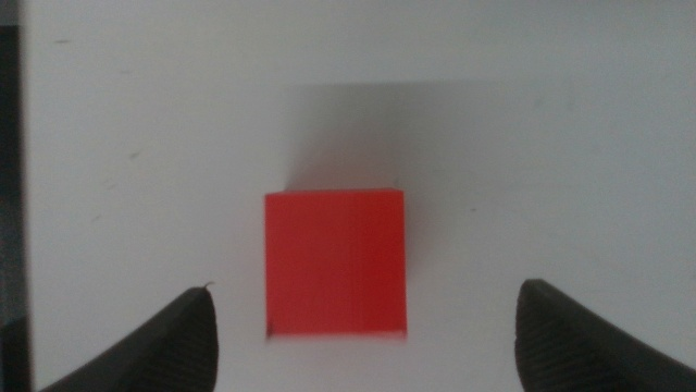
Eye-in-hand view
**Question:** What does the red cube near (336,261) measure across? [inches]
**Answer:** My estimate is 2.0 in.

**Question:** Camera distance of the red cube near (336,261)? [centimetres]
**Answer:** About 17.9 cm from the camera.

